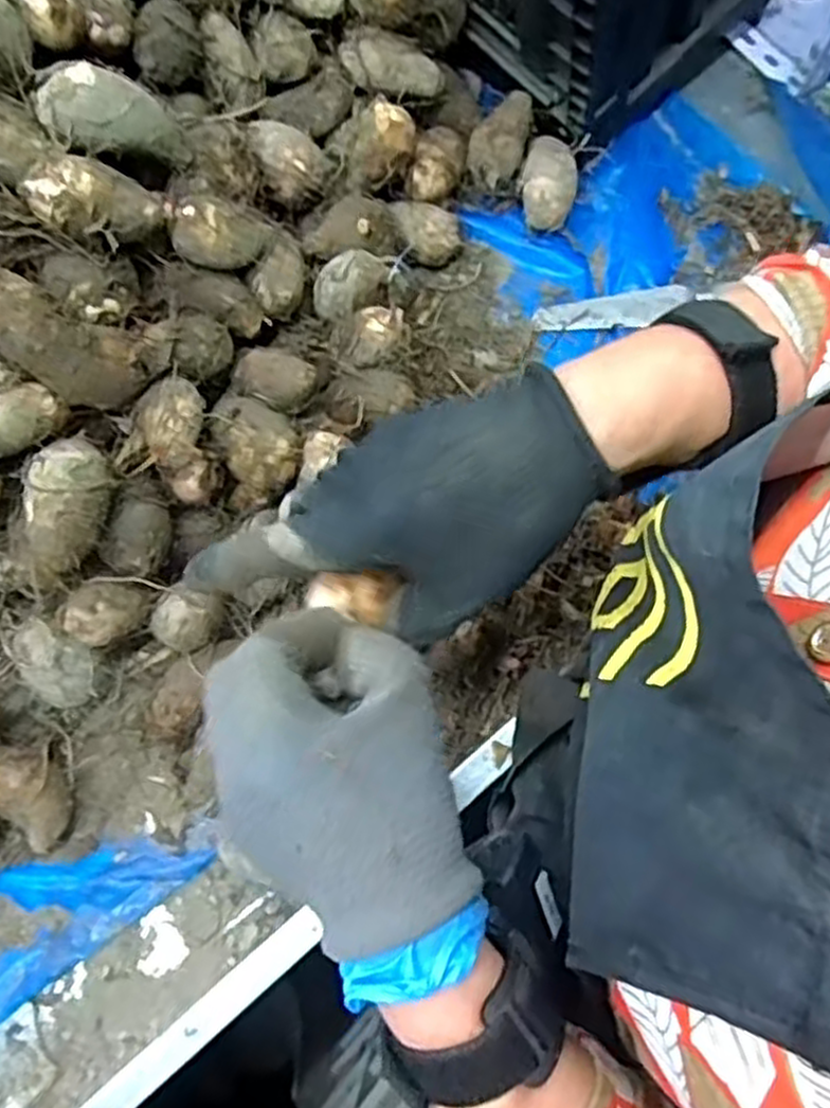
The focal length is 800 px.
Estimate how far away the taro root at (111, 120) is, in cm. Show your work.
Endpoints: (33, 95), (189, 150)
Physical size ≈ 9.0 cm
Size in pixels = √((189 − 33)² + (150 − 95)²) = 165 px
Depth = focal length × physical size / size in pixels = 800 × 9.0 / 165 = 43.6 cm
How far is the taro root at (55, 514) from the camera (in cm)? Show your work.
Endpoints: (81, 436), (36, 590)
Physical size ≈ 8.4 cm
Size in pixels = √((81 − 36)² + (590 − 436)²) = 160 px
Depth = focal length × physical size / size in pixels = 800 × 8.4 / 160 = 42.0 cm
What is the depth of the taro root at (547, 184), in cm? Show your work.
Endpoints: (558, 139), (533, 231)
Physical size ≈ 6.7 cm
Size in pixels = √((558 − 533)² + (231 − 139)²) = 95 px
Depth = focal length × physical size / size in pixels = 800 × 6.7 / 95 = 56.4 cm
